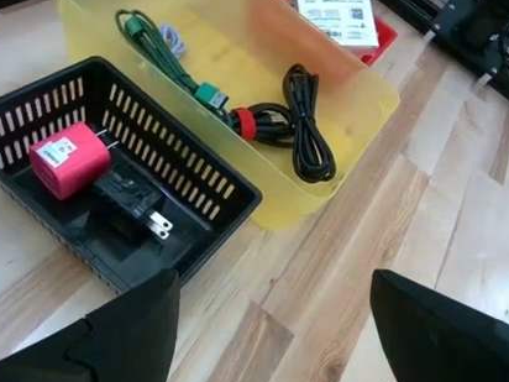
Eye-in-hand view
Cropping in from just one edge, from which edge, top or bottom, would the black plug survive longer than the white labelled packet at [336, 11]?
Answer: top
Which of the black plug or the white labelled packet at [336, 11] would come nearer the other if slid leftward in the camera's view?
Answer: the white labelled packet
If the yellow tray at [351, 110] must end up exactly halfway across the photo, which way does it travel, right or left?
Answer: left
Would rotating the camera to the left push the black plug further from the centre of view?
Answer: no
If you packed items into a bag while scanning the picture left to right, would the white labelled packet at [336, 11] go in after the pink-red block at [67, 165]?
Answer: yes
In a depth image where larger numbers mean farther from the camera, which would have the larger value, the pink-red block at [67, 165] or the white labelled packet at [336, 11]?
Answer: the white labelled packet
